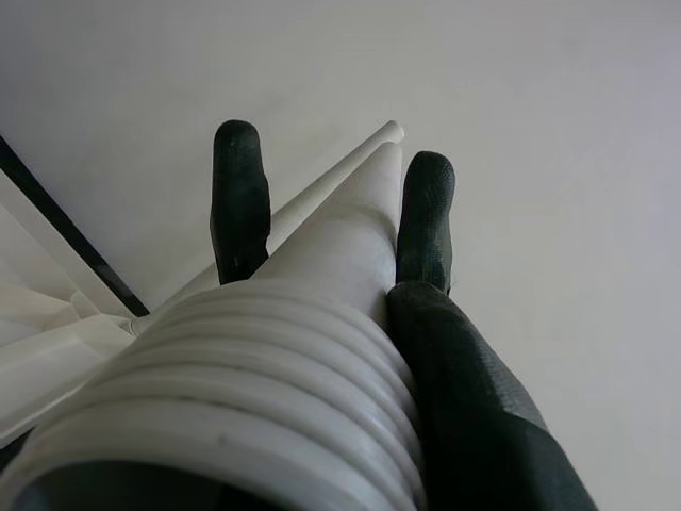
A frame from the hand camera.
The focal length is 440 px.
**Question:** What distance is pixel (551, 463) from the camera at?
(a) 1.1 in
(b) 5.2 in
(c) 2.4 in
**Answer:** c

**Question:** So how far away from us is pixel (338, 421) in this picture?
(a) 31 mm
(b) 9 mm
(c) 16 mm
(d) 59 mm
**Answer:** d

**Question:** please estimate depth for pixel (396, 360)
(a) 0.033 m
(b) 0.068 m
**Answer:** b

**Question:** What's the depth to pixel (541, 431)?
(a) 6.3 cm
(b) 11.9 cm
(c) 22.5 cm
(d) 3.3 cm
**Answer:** a

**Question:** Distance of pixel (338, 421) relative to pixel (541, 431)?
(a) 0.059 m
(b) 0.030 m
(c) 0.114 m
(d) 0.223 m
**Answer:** b

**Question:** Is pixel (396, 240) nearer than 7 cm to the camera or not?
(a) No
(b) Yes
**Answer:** a

